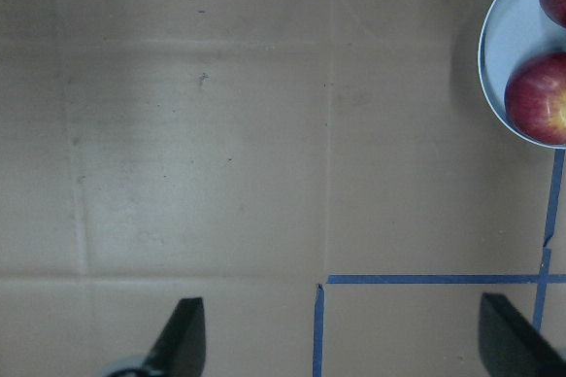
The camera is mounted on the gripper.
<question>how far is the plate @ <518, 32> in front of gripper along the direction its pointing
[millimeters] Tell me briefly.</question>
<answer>Still 276 millimetres.</answer>
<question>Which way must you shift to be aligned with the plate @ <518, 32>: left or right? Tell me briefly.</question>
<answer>Right, judging by the image.</answer>
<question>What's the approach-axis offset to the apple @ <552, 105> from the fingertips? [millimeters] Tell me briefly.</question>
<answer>The apple @ <552, 105>: 219 millimetres.</answer>
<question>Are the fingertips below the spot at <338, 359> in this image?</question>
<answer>No.</answer>
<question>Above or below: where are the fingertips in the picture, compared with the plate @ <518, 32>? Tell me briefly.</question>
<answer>In the picture, the fingertips are below the plate @ <518, 32>.</answer>
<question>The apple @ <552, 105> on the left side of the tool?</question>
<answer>No.</answer>
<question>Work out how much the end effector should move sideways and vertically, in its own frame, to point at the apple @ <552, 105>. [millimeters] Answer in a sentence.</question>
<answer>It's 189 millimetres right and 68 millimetres up.</answer>
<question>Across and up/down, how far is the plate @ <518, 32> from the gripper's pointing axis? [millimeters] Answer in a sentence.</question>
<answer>It's 184 millimetres right and 135 millimetres up.</answer>
